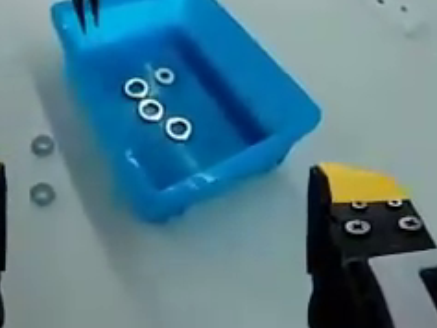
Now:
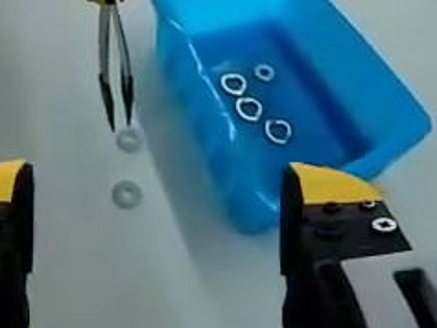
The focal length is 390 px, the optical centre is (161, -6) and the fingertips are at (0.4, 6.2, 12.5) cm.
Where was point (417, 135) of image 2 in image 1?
[310, 124]
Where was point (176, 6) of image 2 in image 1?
[75, 23]
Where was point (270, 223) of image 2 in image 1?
[171, 213]
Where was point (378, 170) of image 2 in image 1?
[280, 157]
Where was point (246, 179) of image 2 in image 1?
[148, 173]
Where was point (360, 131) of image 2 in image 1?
[259, 123]
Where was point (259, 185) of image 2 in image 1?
[161, 178]
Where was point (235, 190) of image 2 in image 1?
[138, 184]
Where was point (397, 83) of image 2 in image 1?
[285, 77]
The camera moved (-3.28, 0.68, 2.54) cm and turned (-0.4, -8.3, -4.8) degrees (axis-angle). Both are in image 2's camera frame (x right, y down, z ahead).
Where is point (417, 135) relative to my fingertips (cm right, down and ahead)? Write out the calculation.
In image 1: (310, 124)
Lens distortion: too large to triangulate
Depth: about 17.0 cm
Right of the camera: about 14.0 cm
Down from the camera: about 7.8 cm
From the fingertips = (right, down, depth) - fingertips = (14.0, 7.8, 17.0) - (0.4, 6.2, 12.5) = (13.6, 1.6, 4.5) cm
If I closed now, would that point be between the fingertips? no
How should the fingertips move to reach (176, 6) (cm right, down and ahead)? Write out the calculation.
In image 1: (75, 23)
Lens distortion: small
Without the rotation = (75, 23) rotated by (0.4, 8.3, 4.8) degrees = (131, 15)
Shift in x = 131 - 176 = -45 px
Pixels from centre = 131 - 161 = -30 px
Depth = (focal length * move right - pixels from centre * move ahead) / shift = (390 * (-3.28) - (-30) * 2.54) / (-45) = (-1279.2 - (-76.2)) / (-45) = -1203 / (-45) = 26.7 cm
Right of the camera = (x - centre x) * depth / focal length = (176 - 161) * 26.7 / 390 = 1.0 cm
Down from the camera = (y - centre y) * depth / focal length = (6 - (-6)) * 26.7 / 390 = 0.8 cm
From the fingertips = (right, down, depth) - fingertips = (1.0, 0.8, 26.7) - (0.4, 6.2, 12.5) = (0.6, -5.4, 14.2) cm
If I closed now, would that point be between the fingertips? no
